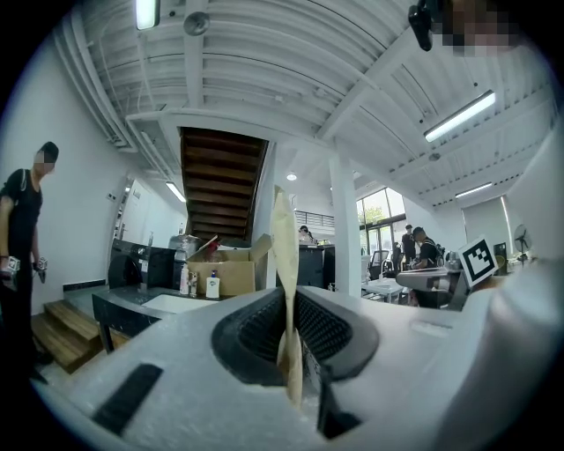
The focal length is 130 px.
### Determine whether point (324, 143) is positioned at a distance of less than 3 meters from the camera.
Yes

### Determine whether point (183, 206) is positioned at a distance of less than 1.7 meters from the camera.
No

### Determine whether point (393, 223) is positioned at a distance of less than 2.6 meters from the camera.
No

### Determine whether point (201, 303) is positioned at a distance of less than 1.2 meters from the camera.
Yes

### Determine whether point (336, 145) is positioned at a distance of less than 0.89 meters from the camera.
No

